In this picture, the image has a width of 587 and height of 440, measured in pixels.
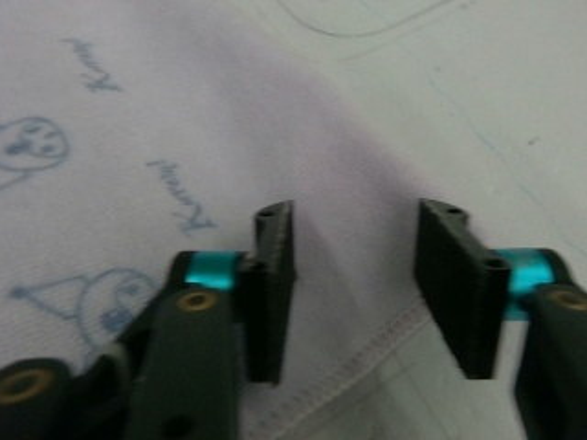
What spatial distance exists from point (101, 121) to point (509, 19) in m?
0.14

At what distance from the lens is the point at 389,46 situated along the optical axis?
5.51 inches

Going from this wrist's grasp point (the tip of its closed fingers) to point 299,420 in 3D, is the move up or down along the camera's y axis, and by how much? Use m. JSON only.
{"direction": "down", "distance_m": 0.035}

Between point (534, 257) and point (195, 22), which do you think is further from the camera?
point (195, 22)

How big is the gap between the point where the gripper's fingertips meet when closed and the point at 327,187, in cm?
1.9

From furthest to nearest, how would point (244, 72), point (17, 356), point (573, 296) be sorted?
point (244, 72), point (17, 356), point (573, 296)

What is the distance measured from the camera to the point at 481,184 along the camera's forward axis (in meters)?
0.12

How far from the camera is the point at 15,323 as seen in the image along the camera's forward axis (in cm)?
9.5

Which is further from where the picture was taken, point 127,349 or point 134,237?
point 134,237

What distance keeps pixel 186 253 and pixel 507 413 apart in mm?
76

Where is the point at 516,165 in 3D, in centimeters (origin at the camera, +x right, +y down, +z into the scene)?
(6.9, -1.7, 12.0)

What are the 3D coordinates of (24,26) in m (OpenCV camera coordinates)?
(-0.096, -0.069, 0.146)

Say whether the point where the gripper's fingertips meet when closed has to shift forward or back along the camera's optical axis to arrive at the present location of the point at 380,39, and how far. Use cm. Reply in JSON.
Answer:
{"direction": "forward", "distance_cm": 2.9}

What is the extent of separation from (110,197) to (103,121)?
0.03 m

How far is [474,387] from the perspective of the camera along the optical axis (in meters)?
0.09

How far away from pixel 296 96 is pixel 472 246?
0.07 meters

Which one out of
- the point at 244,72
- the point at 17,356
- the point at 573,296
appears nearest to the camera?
the point at 573,296

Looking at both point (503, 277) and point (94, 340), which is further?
point (94, 340)

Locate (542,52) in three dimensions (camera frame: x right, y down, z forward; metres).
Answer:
(0.085, -0.058, 0.131)

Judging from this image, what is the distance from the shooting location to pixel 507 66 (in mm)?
131

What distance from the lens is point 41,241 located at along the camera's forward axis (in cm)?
10.4

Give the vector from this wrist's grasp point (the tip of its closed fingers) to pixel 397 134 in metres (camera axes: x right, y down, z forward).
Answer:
(0.015, -0.033, 0.003)

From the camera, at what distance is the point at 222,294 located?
0.07 meters

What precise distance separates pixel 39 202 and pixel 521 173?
0.14 metres

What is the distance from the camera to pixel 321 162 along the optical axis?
112 mm

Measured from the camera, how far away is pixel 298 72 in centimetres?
12.9

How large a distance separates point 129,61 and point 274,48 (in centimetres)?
5.0
